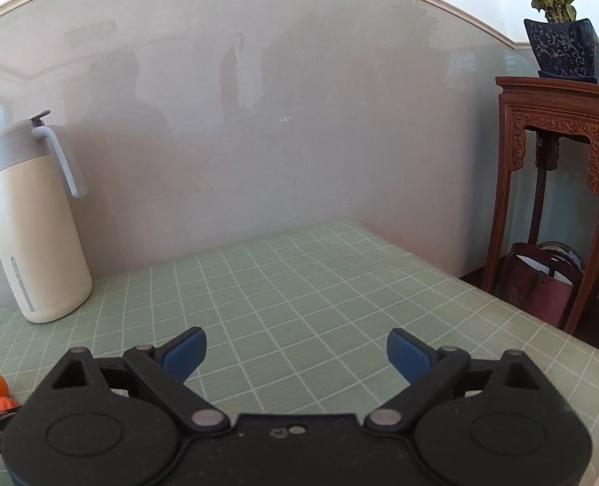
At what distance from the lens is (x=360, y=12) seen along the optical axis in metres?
0.472

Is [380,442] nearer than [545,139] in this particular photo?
Yes

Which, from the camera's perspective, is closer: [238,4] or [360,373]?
[360,373]

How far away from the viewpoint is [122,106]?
368 millimetres

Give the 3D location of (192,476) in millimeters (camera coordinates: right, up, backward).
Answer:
(-18, -39, -37)

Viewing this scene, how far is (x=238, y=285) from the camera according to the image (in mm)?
362

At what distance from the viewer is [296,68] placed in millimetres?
465

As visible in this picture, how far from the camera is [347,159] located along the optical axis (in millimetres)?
557

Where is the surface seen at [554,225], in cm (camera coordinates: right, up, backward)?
(89.2, 8.0, -77.5)

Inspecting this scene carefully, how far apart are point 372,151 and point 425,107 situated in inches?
7.75

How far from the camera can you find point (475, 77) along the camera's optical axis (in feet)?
2.137

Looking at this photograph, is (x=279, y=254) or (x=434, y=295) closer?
(x=434, y=295)

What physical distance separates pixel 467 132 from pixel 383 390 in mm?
749

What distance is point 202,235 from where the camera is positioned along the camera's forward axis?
1.576 ft

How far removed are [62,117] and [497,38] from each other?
3.828ft

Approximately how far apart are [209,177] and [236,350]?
0.992ft

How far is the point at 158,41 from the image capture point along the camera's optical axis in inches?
14.03

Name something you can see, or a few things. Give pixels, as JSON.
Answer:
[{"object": "wooden plant stand", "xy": [559, 101]}]
